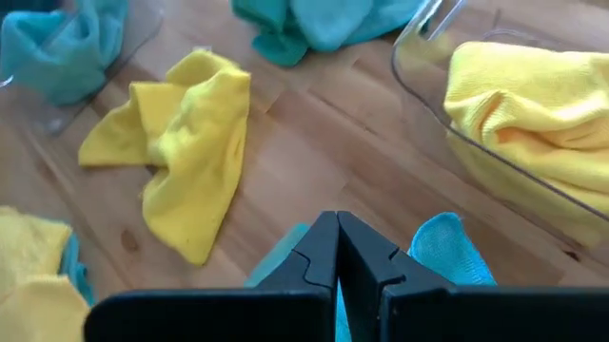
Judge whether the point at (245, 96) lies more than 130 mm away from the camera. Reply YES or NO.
YES.

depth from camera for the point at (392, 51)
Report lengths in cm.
About 31.4 cm.

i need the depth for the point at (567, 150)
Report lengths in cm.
About 20.0 cm.

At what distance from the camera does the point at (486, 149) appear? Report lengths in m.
About 0.187 m.

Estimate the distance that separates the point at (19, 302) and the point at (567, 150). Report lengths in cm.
About 45.4 cm.

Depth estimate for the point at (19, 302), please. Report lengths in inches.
About 10.8 in.

